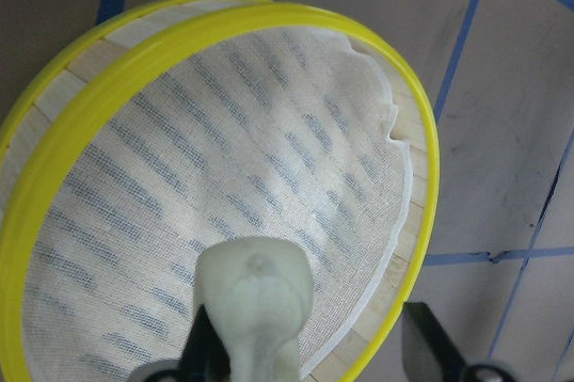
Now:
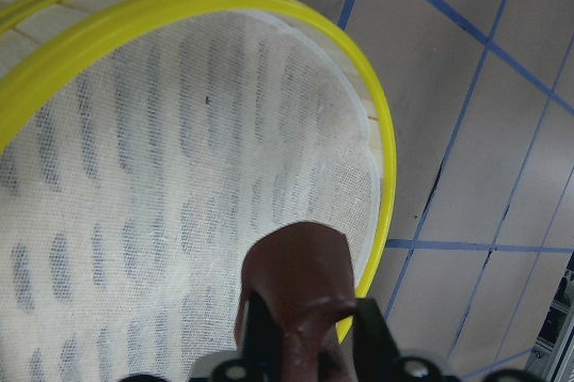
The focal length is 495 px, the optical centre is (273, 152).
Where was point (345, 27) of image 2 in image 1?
[467, 34]
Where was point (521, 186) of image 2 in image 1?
out of view
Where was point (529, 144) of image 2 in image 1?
out of view
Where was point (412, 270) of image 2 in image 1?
[526, 280]
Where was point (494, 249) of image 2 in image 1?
out of view
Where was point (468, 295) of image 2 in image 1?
out of view
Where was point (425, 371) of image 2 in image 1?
on the gripper
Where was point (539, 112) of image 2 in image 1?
out of view
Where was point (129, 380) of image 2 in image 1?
on the gripper
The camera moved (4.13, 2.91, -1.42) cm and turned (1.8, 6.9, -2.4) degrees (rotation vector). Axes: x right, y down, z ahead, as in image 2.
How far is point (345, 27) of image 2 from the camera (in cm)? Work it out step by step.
Match in image 1: (467, 34)
Lens distortion: small
With the camera's turn undone = (467, 34) rotated by (-1.8, -6.9, 2.4) degrees = (404, 61)
Disparity in x = 404 - 345 = 59 px
Pixels from centre = 404 - 273 = 131 px
Depth = (focal length · move right - pixels from centre · move ahead) / disparity = (495 · 4.13 - 131 · (-1.42)) / 59 = (2044.35 - (-186.02)) / 59 = 2230.37 / 59 = 37.8 cm
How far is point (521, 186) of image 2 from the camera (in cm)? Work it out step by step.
Match in image 1: out of view, so can't triangulate
Depth ≈ 72.4 cm
